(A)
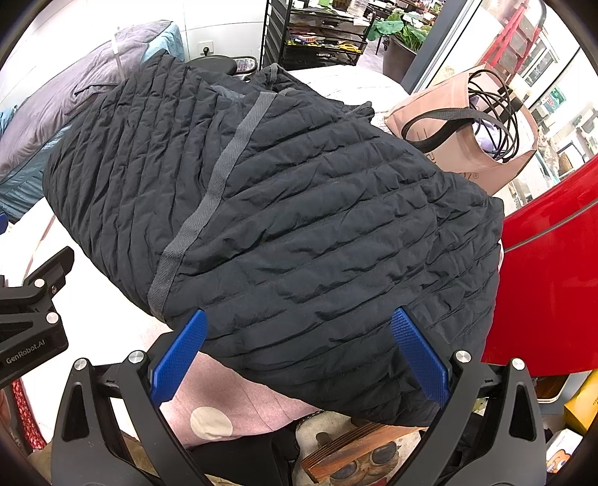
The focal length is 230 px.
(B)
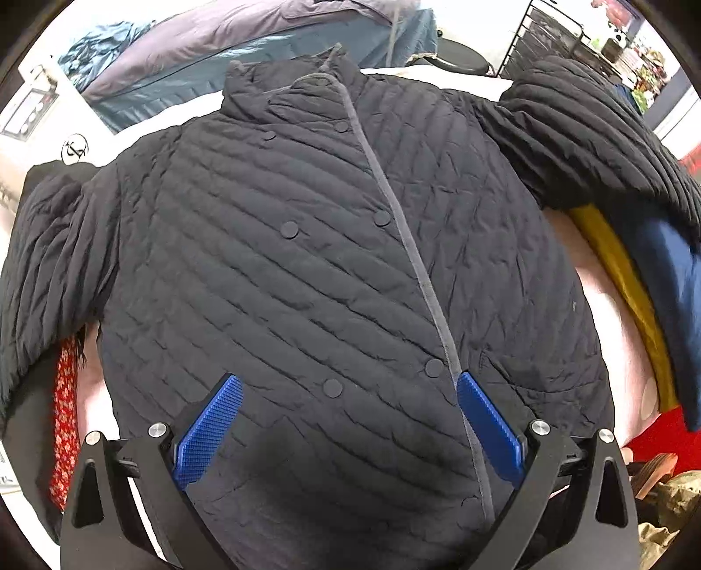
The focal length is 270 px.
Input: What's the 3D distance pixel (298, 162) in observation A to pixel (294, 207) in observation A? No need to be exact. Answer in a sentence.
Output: The distance is about 5 centimetres.
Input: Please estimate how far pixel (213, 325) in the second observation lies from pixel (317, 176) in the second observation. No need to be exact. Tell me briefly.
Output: approx 17 centimetres
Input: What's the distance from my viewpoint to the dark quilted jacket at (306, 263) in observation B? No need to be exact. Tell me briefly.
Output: 23 centimetres from the camera.
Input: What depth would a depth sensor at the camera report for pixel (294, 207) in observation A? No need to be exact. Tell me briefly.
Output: Depth: 20 centimetres.
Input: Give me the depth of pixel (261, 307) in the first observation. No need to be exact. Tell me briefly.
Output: Roughly 19 centimetres from the viewpoint.
